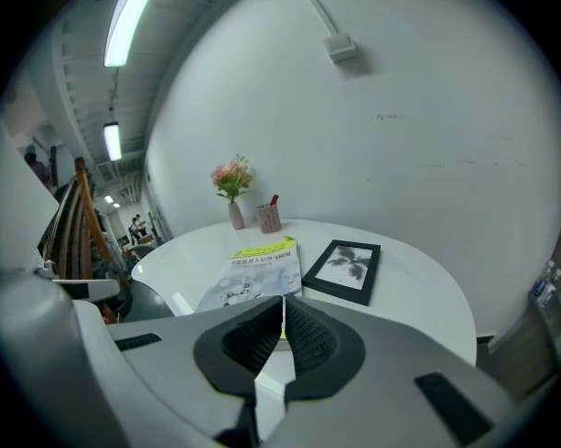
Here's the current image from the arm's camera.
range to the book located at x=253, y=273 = 27 cm
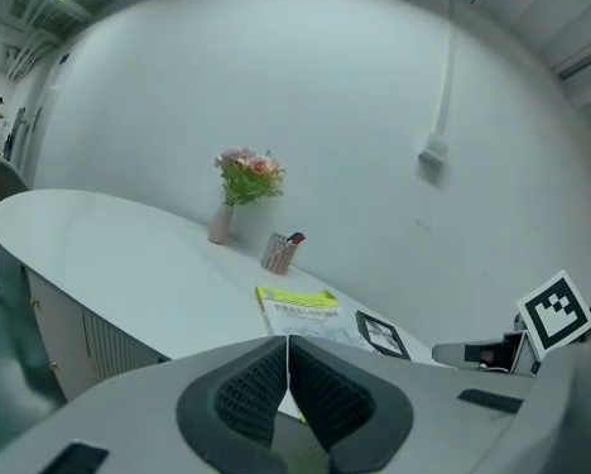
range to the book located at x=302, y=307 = 36 cm
